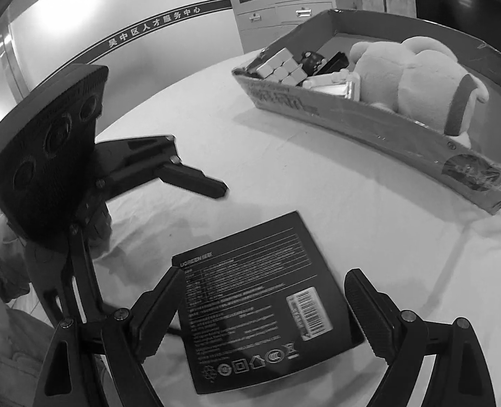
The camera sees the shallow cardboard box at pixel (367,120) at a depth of two hundred one millimetres.
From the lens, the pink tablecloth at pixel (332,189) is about two hundred seventeen millimetres away.
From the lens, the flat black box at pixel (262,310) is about one hundred fifty-two millimetres away.
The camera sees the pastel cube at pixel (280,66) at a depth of two hundred seventy-five millimetres.
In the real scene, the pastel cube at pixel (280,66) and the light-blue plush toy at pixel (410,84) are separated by one hundred eighty-six millimetres, point to point.
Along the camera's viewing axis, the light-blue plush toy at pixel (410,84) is one hundred sixty-three millimetres out.
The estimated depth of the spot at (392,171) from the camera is two hundred thirteen millimetres.
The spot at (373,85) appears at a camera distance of two hundred nine millimetres.
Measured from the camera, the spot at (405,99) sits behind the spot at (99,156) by twenty-three millimetres.
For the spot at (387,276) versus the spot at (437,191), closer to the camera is the spot at (387,276).
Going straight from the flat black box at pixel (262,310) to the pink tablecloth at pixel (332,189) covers one hundred thirty-nine millimetres.
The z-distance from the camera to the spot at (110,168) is one hundred fifty-one millimetres.
